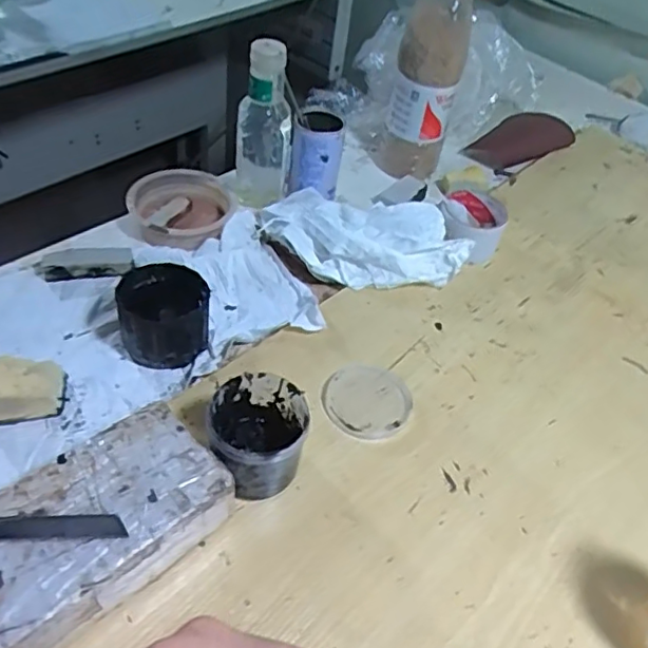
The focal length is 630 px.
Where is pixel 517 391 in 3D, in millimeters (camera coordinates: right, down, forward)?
(201, 69, 656)

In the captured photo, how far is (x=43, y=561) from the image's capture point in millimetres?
414

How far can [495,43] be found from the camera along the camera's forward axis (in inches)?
38.82

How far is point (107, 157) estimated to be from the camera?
66.79 inches

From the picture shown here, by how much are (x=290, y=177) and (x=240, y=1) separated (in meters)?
0.76

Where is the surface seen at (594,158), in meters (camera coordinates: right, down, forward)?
(0.430, -0.263, 1.007)

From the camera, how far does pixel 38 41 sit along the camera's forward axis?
39.16 inches

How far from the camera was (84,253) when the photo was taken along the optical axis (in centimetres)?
70.0

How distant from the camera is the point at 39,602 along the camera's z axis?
0.40m

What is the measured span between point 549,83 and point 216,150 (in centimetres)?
87.8

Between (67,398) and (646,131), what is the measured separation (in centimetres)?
101.5

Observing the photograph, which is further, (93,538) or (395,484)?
(395,484)

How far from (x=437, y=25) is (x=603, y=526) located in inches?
23.91

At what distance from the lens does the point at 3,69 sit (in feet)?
3.17

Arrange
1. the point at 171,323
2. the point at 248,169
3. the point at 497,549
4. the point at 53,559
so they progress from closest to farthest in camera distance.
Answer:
the point at 53,559 < the point at 497,549 < the point at 171,323 < the point at 248,169

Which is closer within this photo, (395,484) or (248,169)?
(395,484)

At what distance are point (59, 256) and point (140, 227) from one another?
10.2 centimetres

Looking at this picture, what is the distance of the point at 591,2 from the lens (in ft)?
4.09

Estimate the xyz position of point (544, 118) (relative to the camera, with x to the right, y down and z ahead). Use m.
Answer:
(0.352, -0.328, 1.012)

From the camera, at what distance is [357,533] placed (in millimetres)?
525

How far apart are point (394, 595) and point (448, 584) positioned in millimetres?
46

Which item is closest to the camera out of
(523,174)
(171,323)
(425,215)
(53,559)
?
(53,559)

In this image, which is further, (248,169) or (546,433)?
(248,169)
